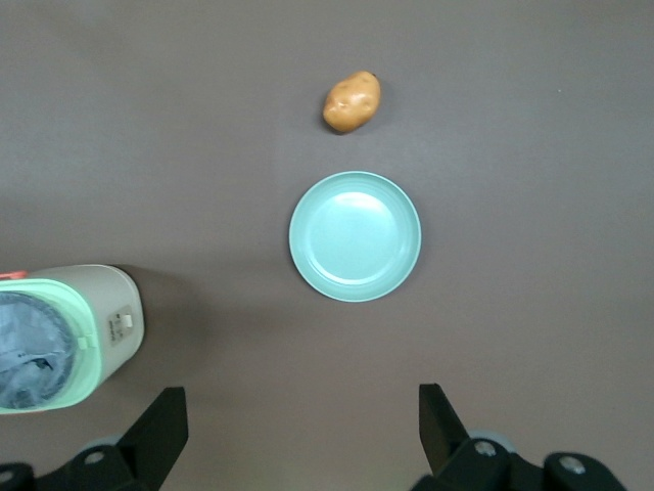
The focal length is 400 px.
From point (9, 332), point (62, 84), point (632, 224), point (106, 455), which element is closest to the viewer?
point (106, 455)

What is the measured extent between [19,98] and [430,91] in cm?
61.8

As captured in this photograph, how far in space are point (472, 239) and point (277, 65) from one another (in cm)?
40.3

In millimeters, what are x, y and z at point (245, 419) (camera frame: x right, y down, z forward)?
(-142, 287, 649)

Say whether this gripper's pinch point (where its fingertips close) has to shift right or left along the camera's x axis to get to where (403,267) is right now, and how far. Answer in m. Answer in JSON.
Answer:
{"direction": "right", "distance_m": 0.120}

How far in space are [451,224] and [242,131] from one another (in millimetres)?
353

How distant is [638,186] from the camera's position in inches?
24.48

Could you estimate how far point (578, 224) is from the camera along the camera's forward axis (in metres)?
0.626

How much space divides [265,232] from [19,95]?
418 millimetres

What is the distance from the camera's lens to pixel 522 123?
0.606 metres

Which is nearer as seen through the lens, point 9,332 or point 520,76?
point 9,332

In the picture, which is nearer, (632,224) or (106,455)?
(106,455)

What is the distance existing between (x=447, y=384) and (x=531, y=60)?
0.528 metres

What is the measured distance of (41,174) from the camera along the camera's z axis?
1.959ft

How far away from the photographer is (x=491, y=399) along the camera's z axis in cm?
65.5

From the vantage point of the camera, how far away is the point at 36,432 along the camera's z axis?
642 millimetres

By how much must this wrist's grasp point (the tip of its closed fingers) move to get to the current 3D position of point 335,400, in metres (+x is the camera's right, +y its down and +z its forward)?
(0.017, 0.201, 0.494)

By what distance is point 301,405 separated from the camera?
64.8 cm

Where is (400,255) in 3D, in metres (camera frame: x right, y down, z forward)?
(0.106, 0.014, 0.611)

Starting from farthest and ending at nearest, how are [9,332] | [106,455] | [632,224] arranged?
[632,224] > [9,332] > [106,455]

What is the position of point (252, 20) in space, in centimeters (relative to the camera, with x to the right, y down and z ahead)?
(-11.7, -33.5, 58.1)

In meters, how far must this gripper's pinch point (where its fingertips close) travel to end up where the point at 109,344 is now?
0.442

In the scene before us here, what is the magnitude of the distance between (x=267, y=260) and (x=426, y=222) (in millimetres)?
257

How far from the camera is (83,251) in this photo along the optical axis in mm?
611

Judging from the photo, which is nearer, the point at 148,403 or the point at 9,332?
the point at 9,332

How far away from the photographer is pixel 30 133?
590 millimetres

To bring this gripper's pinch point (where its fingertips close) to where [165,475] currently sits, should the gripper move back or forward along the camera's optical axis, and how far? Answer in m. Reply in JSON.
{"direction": "back", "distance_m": 0.037}
